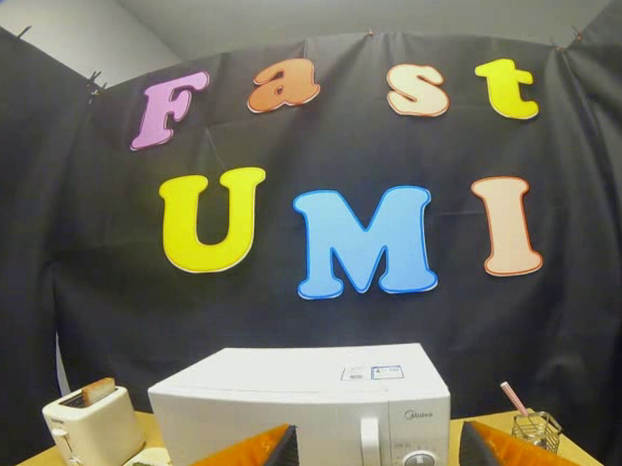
Please report the distance between the lens and the vertical handle @ (373, 463).
A) 12.4 inches
B) 7.2 inches
C) 36.6 inches
D) 21.3 inches
Answer: A)
From this vantage point, how far off is the point at (381, 52)?
A) 39.1 inches
B) 19.1 inches
Answer: A)
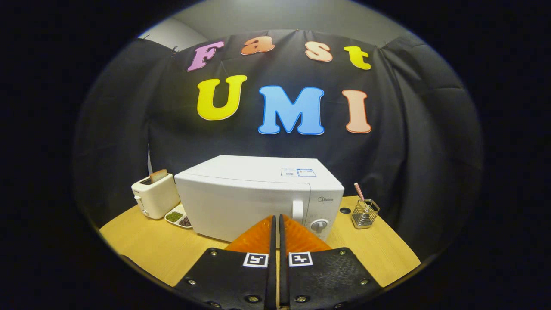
Please report the distance between the lens and the white microwave @ (249, 196).
A) 4.9 inches
B) 10.2 inches
C) 1.1 inches
D) 2.4 inches
Answer: B)
From this vantage point, how far off is the point at (387, 177)?
A) 12.8 inches
B) 23.4 inches
C) 42.9 inches
Answer: B)
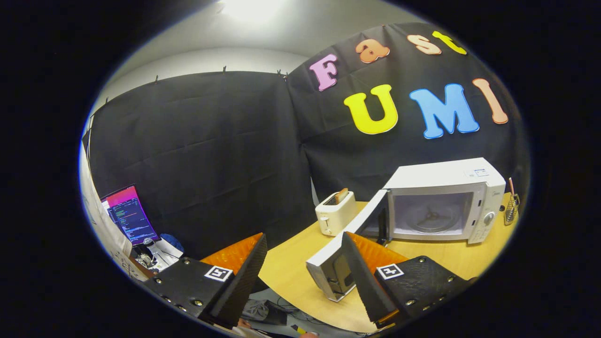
Please report the distance between the lens and the white toaster @ (335, 212).
A) 43.7 inches
B) 22.8 inches
C) 83.8 inches
D) 160.6 inches
Answer: B)
From this vantage point, how far off is the turntable hub @ (429, 217)?
A) 15.5 inches
B) 28.4 inches
C) 95.2 inches
D) 52.0 inches
Answer: A)
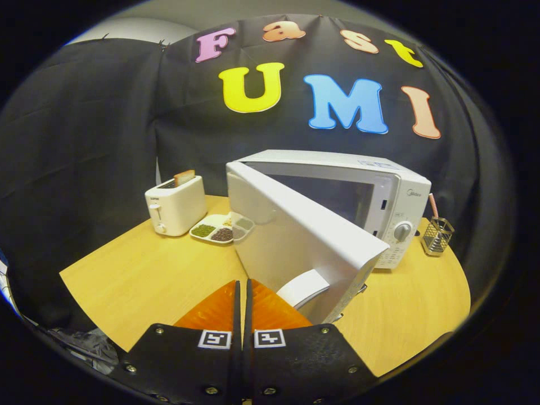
Please report the distance between the lens and the bench @ (144, 275).
A) 124.4 inches
B) 58.0 inches
C) 27.0 inches
D) 12.6 inches
Answer: D)
From this vantage point, how far off is the toaster @ (175, 205)?
A) 11.4 inches
B) 29.6 inches
C) 18.4 inches
Answer: C)
